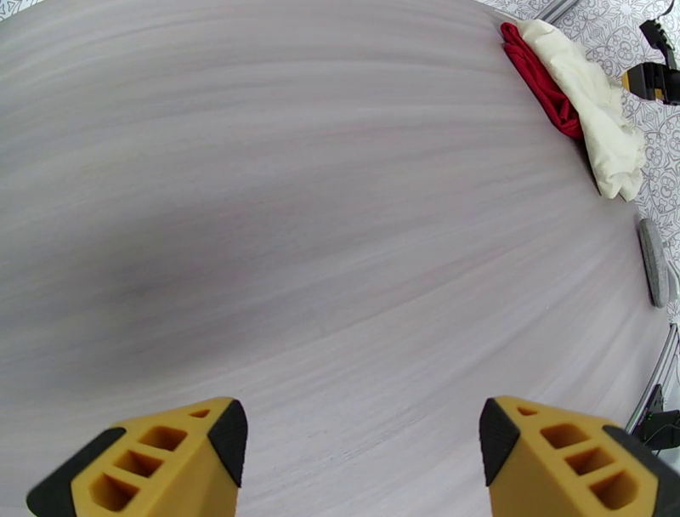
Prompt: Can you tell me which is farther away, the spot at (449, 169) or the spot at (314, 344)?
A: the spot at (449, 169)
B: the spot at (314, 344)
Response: A

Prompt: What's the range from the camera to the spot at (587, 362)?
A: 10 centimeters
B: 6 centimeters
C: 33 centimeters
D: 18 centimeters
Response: C

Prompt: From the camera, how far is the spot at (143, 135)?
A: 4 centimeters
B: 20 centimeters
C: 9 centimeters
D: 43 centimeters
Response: B

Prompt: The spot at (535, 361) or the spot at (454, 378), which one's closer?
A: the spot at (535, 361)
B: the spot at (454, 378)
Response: B

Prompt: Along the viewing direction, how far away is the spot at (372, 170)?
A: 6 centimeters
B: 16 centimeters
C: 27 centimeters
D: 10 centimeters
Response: C

